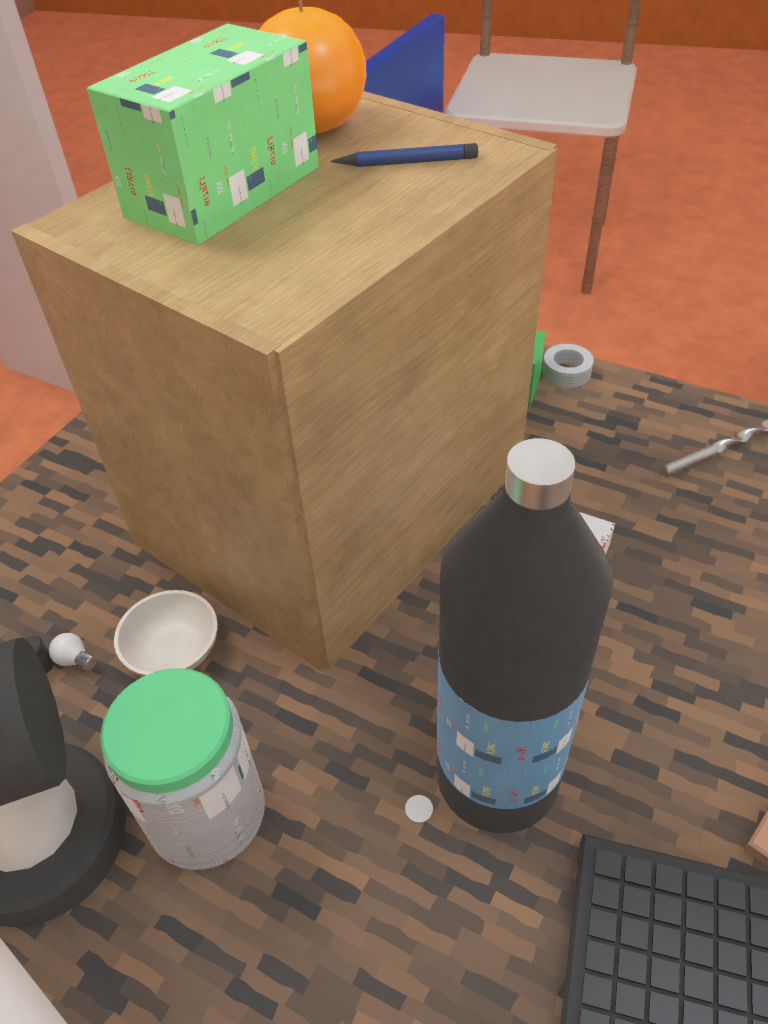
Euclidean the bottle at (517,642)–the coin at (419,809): 9.3 in
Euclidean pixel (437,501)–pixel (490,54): 80.8 in
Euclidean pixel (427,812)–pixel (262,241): 15.6 in
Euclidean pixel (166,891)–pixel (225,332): 14.5 in
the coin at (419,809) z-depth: 23.1 in
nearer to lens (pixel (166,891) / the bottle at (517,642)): the bottle at (517,642)
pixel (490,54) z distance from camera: 90.7 in
